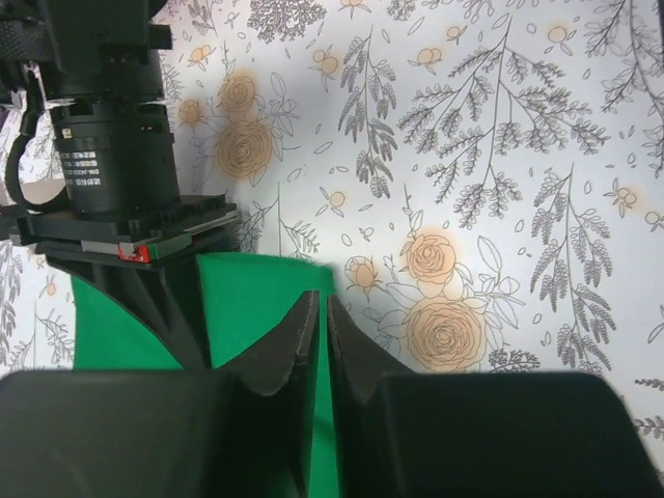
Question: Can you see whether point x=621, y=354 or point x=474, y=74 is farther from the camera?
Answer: point x=474, y=74

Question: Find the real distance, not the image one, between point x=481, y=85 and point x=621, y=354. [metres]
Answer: 0.155

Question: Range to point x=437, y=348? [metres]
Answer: 0.214

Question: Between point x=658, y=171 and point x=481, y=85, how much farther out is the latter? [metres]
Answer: 0.033

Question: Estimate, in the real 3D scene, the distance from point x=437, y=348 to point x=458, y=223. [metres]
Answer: 0.068

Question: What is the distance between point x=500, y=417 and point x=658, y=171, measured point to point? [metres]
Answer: 0.225

